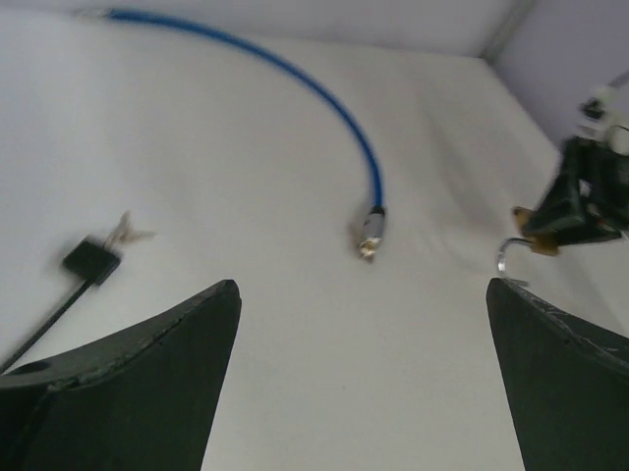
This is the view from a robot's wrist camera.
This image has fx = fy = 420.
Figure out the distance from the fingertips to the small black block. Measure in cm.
around 30.7 cm
